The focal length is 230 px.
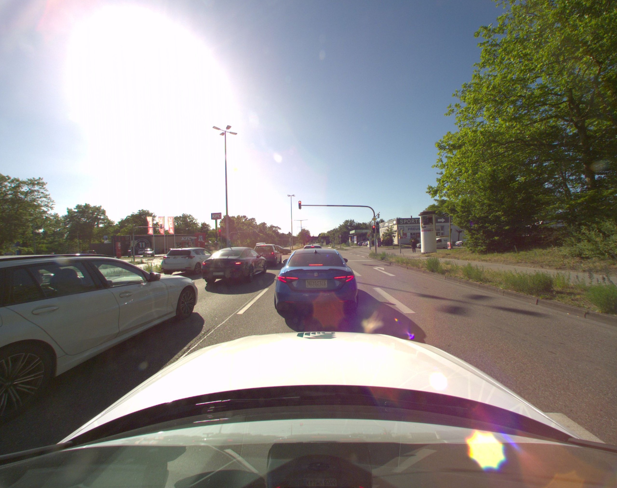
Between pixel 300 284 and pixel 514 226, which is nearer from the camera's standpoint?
pixel 300 284

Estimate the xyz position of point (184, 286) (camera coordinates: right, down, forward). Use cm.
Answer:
(-257, 86, 490)

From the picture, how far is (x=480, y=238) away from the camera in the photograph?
49.1 ft

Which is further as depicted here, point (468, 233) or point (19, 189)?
point (19, 189)

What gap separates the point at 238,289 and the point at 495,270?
991cm

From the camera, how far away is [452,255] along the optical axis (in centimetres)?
1696

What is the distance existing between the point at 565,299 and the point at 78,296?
894cm

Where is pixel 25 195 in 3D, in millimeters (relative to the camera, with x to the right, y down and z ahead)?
(-25152, -4224, 21276)

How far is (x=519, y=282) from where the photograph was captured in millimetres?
6191

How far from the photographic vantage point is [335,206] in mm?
24818

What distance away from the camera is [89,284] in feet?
10.1

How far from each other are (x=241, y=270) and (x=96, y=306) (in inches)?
237

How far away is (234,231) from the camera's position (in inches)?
2920

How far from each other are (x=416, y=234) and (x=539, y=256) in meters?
45.8

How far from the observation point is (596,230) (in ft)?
29.3

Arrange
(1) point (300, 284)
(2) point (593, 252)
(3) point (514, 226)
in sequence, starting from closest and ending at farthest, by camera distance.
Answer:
(1) point (300, 284) < (2) point (593, 252) < (3) point (514, 226)

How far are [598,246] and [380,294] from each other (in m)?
8.99

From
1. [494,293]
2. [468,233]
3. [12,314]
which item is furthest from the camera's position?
[468,233]

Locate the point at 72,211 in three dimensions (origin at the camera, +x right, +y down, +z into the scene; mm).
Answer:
(-77599, -10574, 78375)

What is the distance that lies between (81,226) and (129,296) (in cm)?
9755

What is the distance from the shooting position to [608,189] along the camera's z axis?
10.0m

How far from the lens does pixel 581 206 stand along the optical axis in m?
11.3

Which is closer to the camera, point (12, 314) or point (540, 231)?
point (12, 314)
